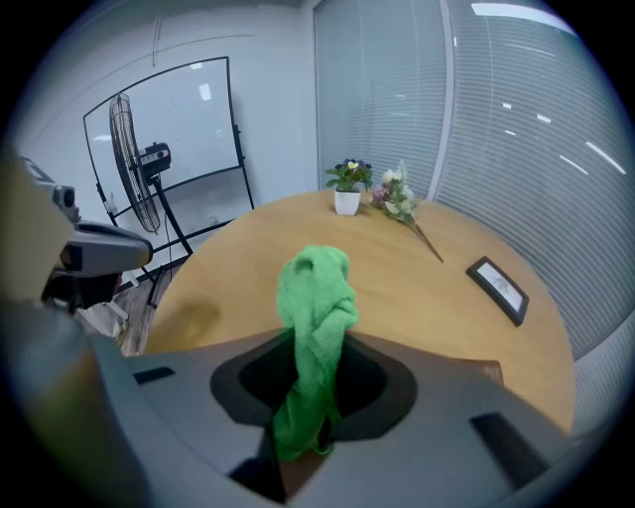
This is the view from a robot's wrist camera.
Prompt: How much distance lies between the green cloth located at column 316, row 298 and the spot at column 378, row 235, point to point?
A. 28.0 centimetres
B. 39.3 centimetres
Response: A.

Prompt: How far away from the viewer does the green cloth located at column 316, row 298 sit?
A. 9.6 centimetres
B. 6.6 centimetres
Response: A.

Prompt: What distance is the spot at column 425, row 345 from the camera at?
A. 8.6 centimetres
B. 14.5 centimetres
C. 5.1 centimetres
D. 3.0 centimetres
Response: B.

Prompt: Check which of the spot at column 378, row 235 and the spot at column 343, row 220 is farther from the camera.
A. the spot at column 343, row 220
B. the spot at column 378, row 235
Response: A.

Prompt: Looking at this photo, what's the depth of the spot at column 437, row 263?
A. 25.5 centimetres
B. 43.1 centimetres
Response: A.

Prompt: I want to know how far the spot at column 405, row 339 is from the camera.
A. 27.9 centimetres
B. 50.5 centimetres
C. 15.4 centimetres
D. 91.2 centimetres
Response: C.

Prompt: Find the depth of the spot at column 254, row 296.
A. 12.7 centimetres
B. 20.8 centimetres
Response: B.

